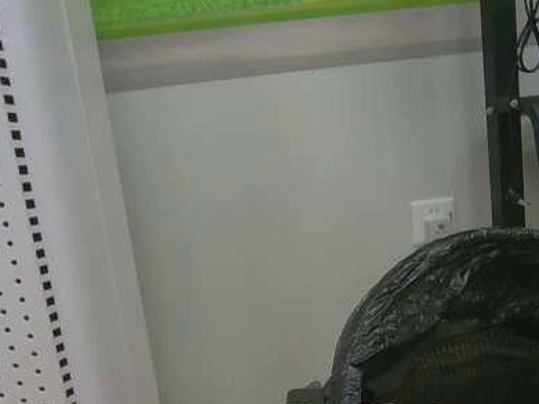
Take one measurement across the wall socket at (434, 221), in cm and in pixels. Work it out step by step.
Real span ≈ 7.8 cm
Edges: (412, 223), (454, 220)
Apparent span = √((454 - 412)² + (223 - 220)²) = 42 px
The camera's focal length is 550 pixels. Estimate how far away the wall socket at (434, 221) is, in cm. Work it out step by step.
Depth = focal length · real span / apparent span = 550 · 7.8 / 42 = 102.1 cm
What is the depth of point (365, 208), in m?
1.017
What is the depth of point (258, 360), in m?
1.052
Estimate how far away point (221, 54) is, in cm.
94.0
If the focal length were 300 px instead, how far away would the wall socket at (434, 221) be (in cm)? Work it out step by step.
Depth = focal length · real span / apparent span = 300 · 7.8 / 42 = 55.7 cm
